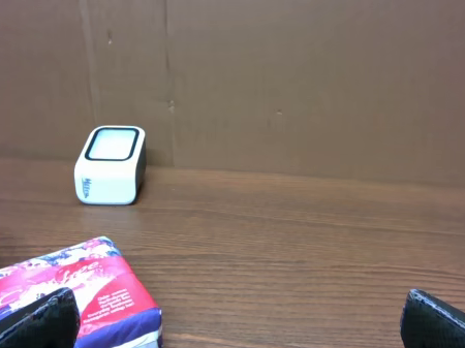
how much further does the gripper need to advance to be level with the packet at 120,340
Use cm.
About 10 cm.

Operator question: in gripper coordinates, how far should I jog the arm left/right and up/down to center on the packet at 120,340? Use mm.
Left 88 mm and down 137 mm.

